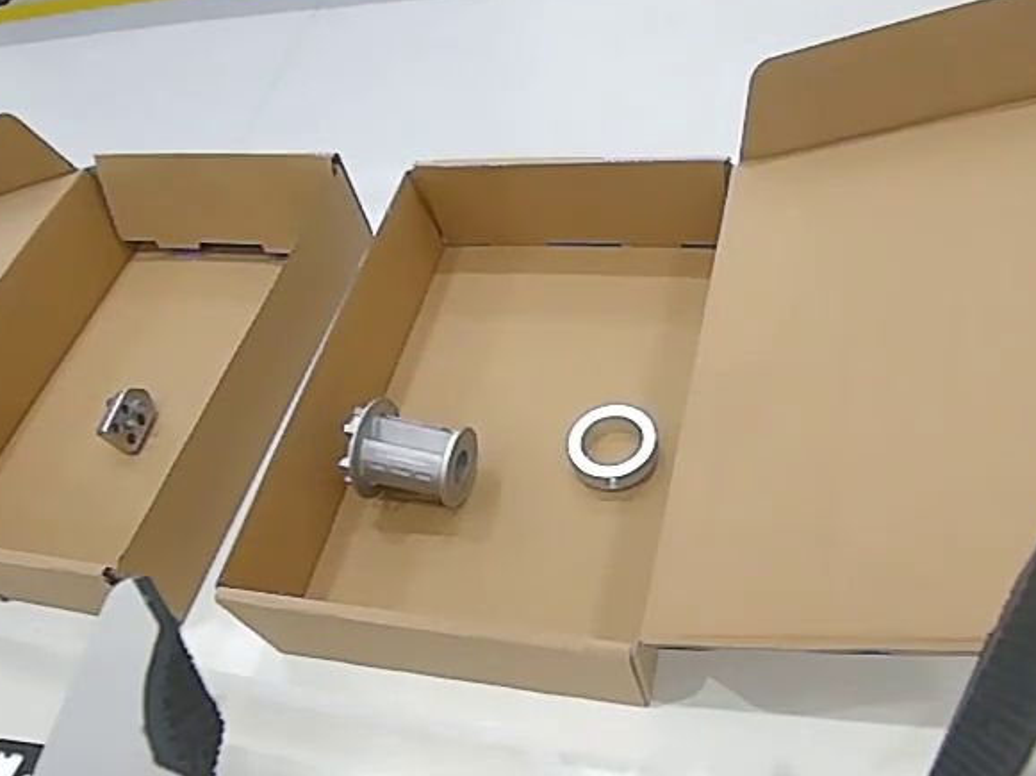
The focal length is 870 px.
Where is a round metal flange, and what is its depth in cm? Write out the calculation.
Pixel: (637, 461)
Endpoints: (570, 458), (656, 437)
Size in the image = √((656 - 570)² + (458 - 437)²) = 89 px
Real size ≈ 4.7 cm
Distance = focal length · real size / size in the image = 870 · 4.7 / 89 = 45.9 cm
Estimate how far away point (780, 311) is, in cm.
41.1
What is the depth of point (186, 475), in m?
0.463
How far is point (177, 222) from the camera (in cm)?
62.0
